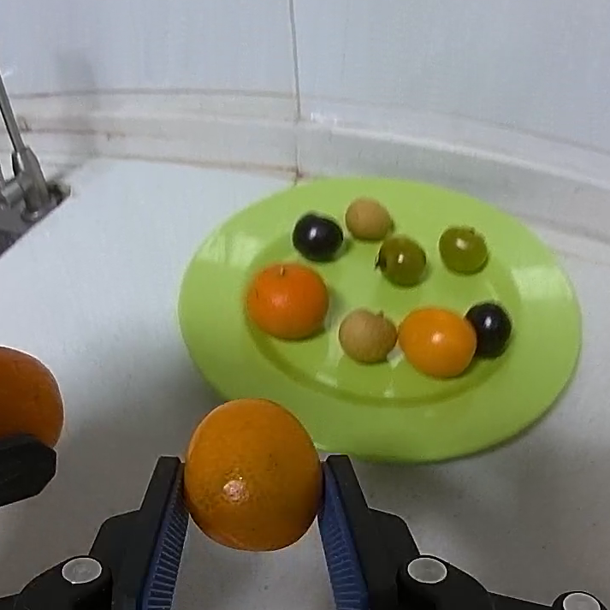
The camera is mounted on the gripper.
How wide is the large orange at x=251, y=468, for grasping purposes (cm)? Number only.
2.9

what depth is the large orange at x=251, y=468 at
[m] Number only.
0.103

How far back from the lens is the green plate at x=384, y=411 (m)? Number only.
0.228

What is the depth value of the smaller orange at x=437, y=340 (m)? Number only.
0.230

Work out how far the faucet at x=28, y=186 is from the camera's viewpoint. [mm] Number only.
417

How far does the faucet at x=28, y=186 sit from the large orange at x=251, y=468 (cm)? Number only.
39.8

